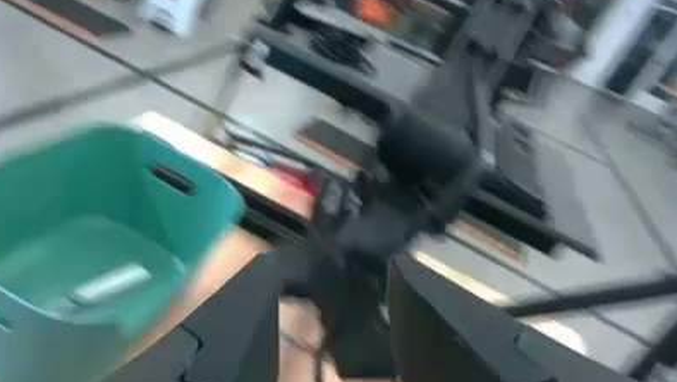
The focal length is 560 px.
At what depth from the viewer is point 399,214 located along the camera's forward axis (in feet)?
1.326

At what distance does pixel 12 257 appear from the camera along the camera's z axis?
50.9cm

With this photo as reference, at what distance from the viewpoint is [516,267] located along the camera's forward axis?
303.1 cm

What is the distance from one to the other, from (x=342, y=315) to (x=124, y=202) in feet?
0.993

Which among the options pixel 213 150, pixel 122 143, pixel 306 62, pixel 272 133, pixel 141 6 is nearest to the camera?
pixel 122 143

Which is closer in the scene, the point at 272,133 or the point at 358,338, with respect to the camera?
the point at 358,338

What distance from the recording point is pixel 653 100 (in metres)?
5.265

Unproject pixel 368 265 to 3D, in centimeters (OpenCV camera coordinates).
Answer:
(2.0, 5.1, 38.9)

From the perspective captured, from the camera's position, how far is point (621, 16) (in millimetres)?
5108

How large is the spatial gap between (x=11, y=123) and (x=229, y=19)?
2.935 metres

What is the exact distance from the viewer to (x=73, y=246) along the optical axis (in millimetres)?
561

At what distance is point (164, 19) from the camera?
3950 millimetres

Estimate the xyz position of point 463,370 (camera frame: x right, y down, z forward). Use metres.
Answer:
(0.016, 0.023, 0.073)

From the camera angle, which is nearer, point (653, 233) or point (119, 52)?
point (119, 52)

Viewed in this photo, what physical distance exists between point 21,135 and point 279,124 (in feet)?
4.759

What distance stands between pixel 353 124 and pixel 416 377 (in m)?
3.664

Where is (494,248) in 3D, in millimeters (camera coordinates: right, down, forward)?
(833, 311, 3120)

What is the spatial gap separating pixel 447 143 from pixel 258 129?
2.748m

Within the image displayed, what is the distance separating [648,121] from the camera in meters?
5.376

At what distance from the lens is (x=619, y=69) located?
17.349 feet

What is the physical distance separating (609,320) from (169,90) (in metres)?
2.689

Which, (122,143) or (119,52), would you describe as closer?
(122,143)

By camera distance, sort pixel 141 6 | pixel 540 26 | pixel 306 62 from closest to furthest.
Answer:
pixel 540 26 < pixel 306 62 < pixel 141 6
